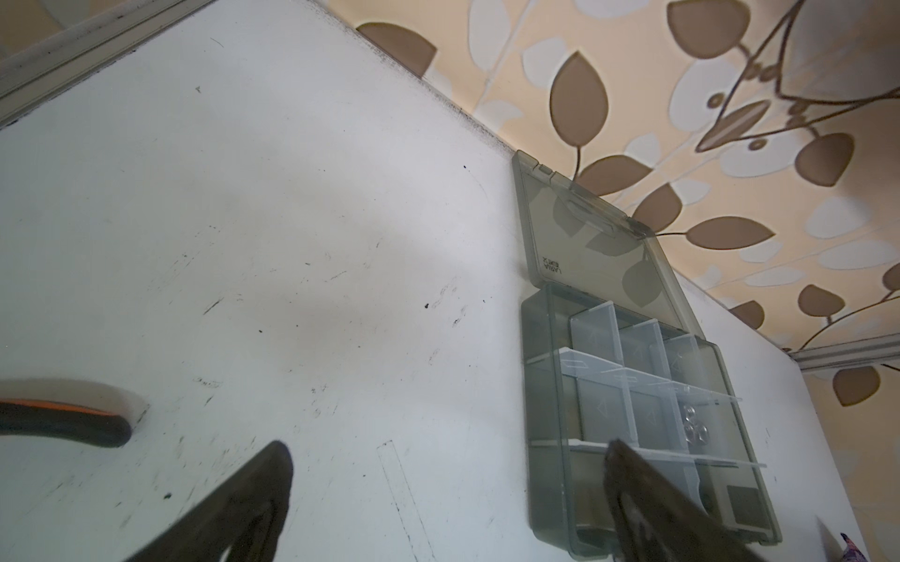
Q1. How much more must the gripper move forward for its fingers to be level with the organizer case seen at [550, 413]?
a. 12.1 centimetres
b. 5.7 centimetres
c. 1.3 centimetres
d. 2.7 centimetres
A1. a

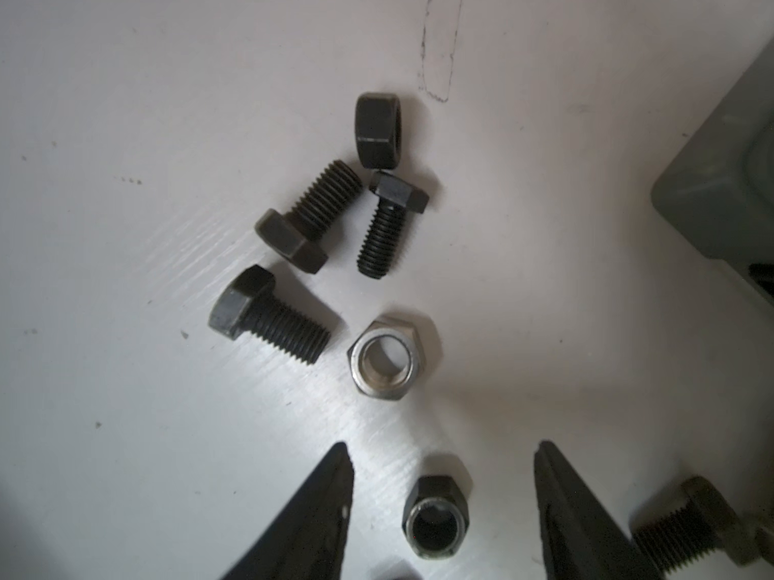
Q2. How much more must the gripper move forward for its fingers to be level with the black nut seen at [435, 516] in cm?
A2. 1.0 centimetres

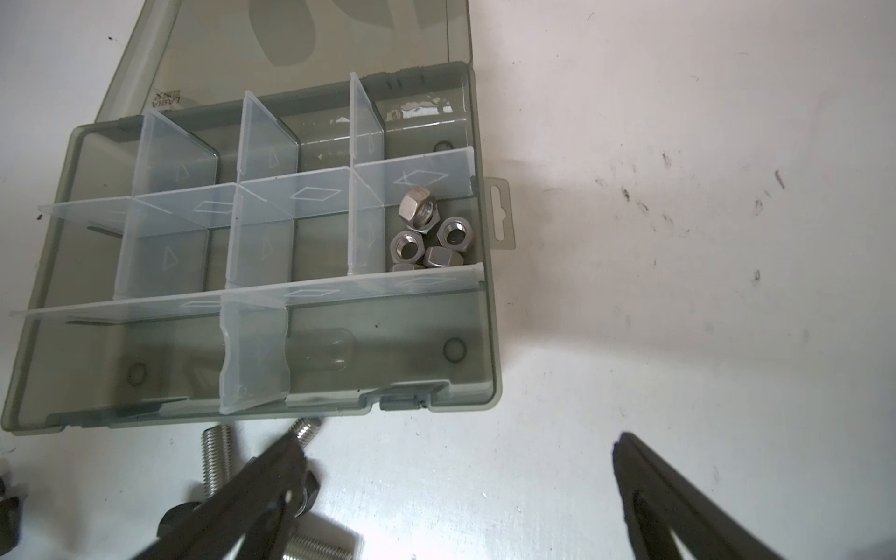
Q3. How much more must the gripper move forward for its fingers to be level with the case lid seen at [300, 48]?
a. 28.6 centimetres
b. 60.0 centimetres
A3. a

